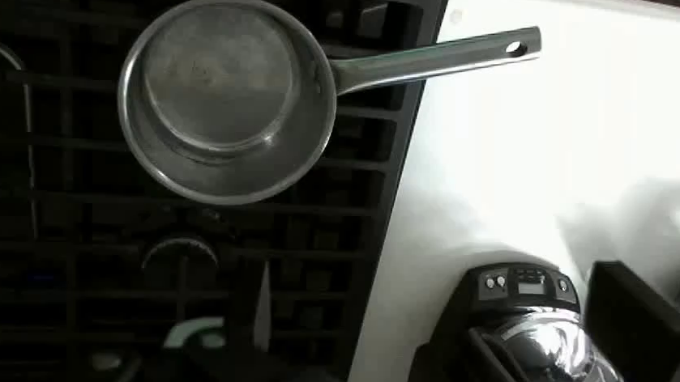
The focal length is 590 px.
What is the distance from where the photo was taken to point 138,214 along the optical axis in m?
0.575

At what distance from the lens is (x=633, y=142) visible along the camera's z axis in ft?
2.216

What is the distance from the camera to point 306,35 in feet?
1.363

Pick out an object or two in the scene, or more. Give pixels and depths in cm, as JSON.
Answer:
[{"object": "counter", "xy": [523, 154], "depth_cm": 64.8}]

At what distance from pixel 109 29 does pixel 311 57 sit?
172 mm

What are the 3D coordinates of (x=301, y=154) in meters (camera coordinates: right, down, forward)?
(-0.031, -0.029, 0.475)

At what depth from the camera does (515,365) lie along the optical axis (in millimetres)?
627

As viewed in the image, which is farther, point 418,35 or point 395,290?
point 395,290

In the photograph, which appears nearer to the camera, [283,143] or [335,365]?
[283,143]

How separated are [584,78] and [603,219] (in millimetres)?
185

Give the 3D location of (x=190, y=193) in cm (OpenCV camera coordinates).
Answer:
(-11.3, 0.2, 44.7)

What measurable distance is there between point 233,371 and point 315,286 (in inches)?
21.34

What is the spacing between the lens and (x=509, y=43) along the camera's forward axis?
450 mm

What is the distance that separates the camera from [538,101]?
0.625 meters

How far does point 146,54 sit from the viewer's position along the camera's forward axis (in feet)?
1.465

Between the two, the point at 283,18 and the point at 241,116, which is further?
the point at 241,116

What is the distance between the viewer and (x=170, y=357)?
11.3 centimetres

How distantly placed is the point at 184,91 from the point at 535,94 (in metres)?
0.353
